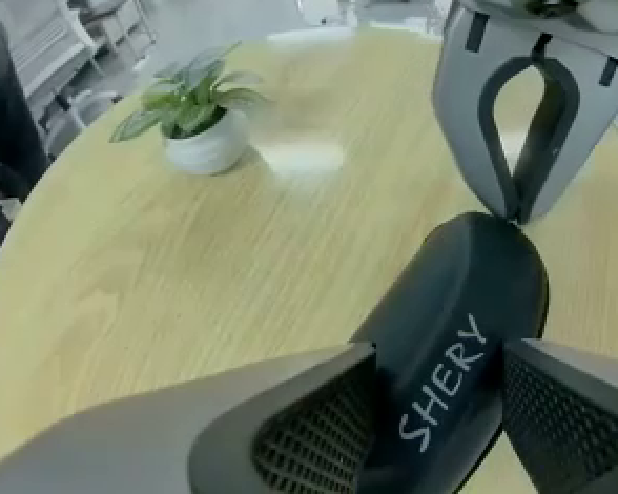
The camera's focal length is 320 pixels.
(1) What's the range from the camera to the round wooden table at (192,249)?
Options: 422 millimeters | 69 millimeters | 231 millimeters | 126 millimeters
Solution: 231 millimeters
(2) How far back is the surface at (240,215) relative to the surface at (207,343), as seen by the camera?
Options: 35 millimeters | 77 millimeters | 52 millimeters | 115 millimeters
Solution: 35 millimeters
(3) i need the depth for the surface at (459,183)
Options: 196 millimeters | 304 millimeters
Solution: 196 millimeters
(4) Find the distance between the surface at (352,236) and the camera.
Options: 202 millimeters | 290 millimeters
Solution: 202 millimeters
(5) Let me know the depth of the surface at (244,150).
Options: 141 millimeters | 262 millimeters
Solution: 262 millimeters
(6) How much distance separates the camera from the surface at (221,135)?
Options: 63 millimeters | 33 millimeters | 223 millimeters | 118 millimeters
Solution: 223 millimeters
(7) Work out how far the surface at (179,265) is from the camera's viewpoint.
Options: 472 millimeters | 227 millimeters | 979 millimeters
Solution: 227 millimeters
